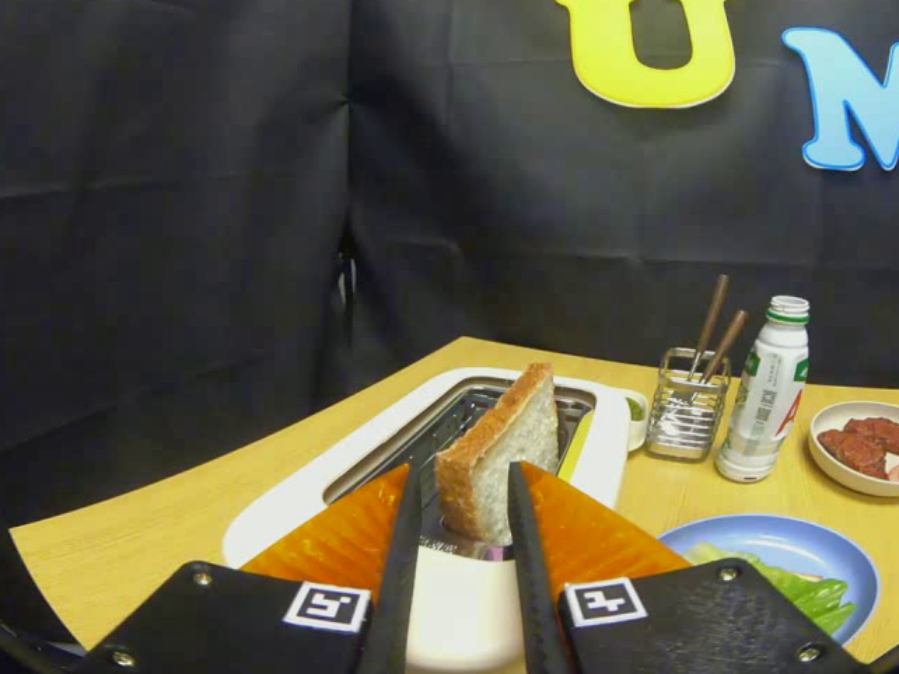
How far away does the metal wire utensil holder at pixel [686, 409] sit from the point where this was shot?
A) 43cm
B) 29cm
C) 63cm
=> A
